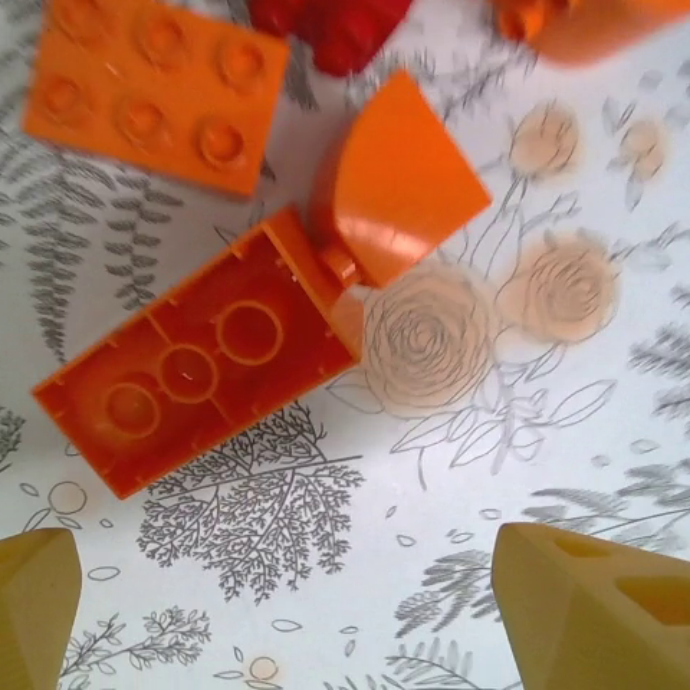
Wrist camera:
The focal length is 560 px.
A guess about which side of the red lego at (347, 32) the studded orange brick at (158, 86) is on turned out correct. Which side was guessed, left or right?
Left
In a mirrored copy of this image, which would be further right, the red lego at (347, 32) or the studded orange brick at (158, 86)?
The studded orange brick
